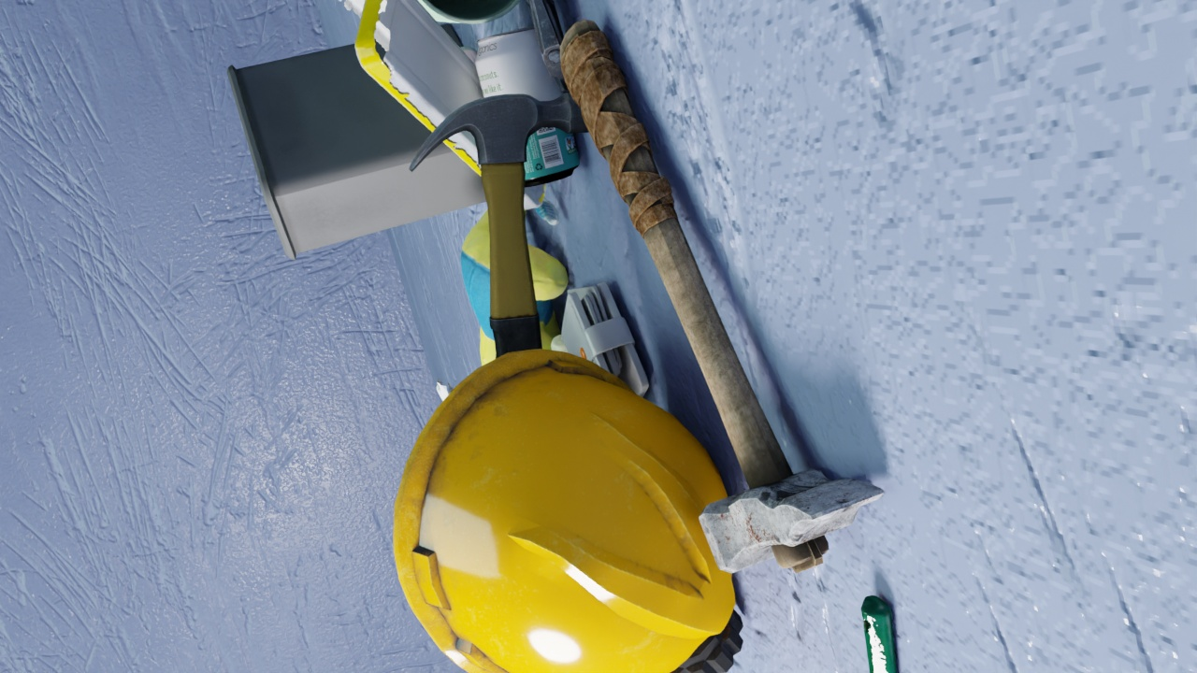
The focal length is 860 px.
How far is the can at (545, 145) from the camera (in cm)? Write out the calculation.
Opposite edges: (495, 35), (563, 177)
Actual size parallel to the image plane ≈ 11.0 cm
Size in pixels = √((563 - 495)² + (177 - 35)²) = 157 px
Distance = focal length · actual size / size in pixels = 860 · 11.0 / 157 = 60.3 cm
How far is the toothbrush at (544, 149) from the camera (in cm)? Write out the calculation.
Opposite edges: (484, 37), (557, 222)
Actual size parallel to the image plane ≈ 17.1 cm
Size in pixels = √((557 - 484)² + (222 - 37)²) = 199 px
Distance = focal length · actual size / size in pixels = 860 · 17.1 / 199 = 73.9 cm
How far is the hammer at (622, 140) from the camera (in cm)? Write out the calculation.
Opposite edges: (559, 48), (845, 526)
Actual size parallel to the image plane ≈ 29.1 cm
Size in pixels = √((845 - 559)² + (526 - 48)²) = 557 px
Distance = focal length · actual size / size in pixels = 860 · 29.1 / 557 = 44.9 cm
